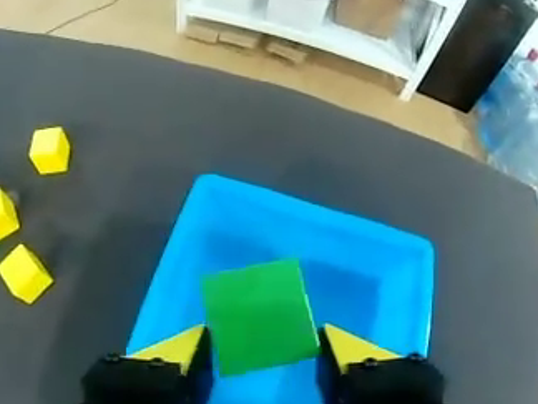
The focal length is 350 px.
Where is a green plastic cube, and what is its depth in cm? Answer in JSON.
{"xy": [261, 316], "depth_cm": 11.3}
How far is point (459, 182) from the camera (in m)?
0.359
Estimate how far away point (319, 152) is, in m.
0.342
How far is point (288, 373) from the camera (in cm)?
23.8
